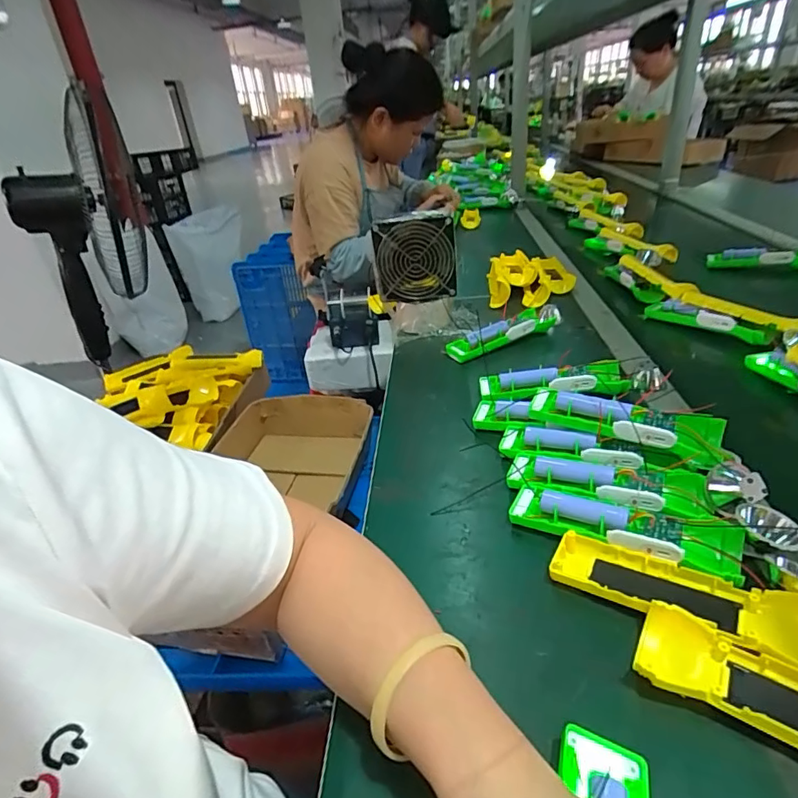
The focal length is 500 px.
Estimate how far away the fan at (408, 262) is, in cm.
73.6
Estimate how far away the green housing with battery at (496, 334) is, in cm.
70.8
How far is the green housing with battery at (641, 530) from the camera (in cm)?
38.6
